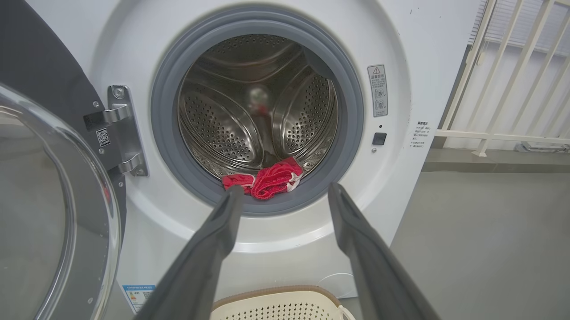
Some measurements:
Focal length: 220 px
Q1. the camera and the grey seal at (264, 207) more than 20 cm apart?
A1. yes

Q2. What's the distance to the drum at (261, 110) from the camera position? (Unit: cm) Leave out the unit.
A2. 64

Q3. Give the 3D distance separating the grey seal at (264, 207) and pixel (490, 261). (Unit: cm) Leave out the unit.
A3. 82

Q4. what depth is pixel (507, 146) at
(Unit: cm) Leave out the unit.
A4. 141

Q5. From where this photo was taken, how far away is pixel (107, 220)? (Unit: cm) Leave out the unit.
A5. 19

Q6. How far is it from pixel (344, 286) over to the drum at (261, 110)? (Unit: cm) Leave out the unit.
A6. 51

